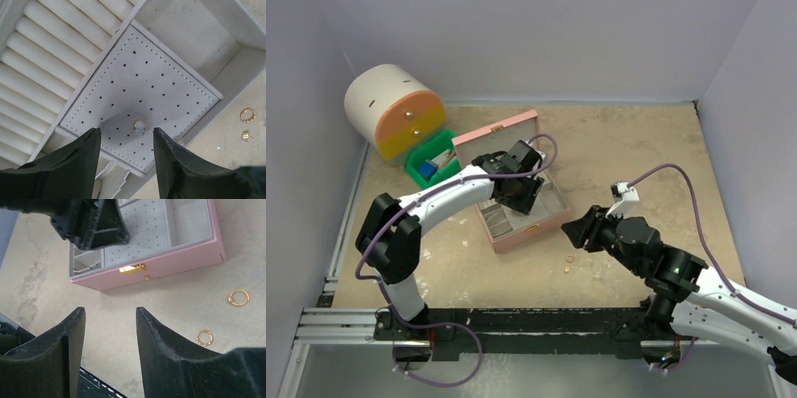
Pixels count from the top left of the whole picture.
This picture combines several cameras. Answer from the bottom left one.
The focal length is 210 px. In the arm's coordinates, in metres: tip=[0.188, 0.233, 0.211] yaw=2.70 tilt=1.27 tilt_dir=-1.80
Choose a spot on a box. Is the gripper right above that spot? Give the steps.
Box: pixel (175, 264)
Going straight down, the gripper lands at: (192, 334)
Error right in the image ≈ 0.001 m
Error up in the image ≈ 0.092 m
Image right, in the arm's axes = (cos(yaw), sin(yaw)) = (cos(2.70), sin(2.70)) = (-0.904, 0.427)
Image up, in the arm's axes = (-sin(yaw), cos(yaw)) = (-0.427, -0.904)
Move = error right × image right + error up × image up = 0.001 × (-0.904, 0.427) + 0.092 × (-0.427, -0.904) = (-0.040, -0.083) m
Goal = tip + move = (0.188, 0.233) + (-0.040, -0.083) = (0.148, 0.150) m
Length of the move = √((-0.040)² + (-0.083)²) = 0.092 m
Lined up (within 0.02 m)? 0.092 ≥ 0.02, so no
